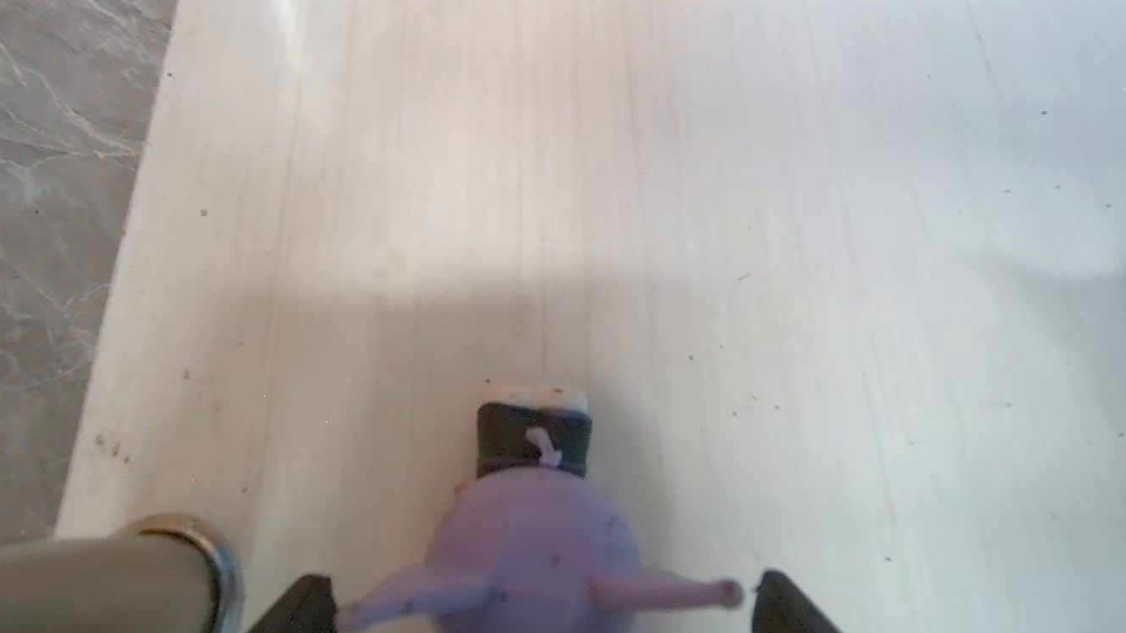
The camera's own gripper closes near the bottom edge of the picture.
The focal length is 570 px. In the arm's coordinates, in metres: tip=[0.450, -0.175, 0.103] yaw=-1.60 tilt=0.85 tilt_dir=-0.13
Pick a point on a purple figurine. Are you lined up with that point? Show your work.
Purple figurine: at (532, 582)
Going straight down, the gripper lands at: (538, 609)
Gap right in the image ≈ -0.002 m
Gap up in the image ≈ 0.004 m
Image right, in the arm's axes = (cos(yaw), sin(yaw)) = (cos(-1.60), sin(-1.60)) = (-0.029, -1.000)
Image up, in the arm's axes = (-sin(yaw), cos(yaw)) = (1.000, -0.029)
Move = gap right × image right + gap up × image up = -0.002 × (-0.029, -1.000) + 0.004 × (1.000, -0.029) = (0.004, 0.002) m
Goal = tip + move = (0.450, -0.175) + (0.004, 0.002) = (0.454, -0.173) m
Distance to move = √(0.004² + 0.002²) = 0.004 m
Lined up (within 0.02 m)? 0.004 < 0.02, so yes
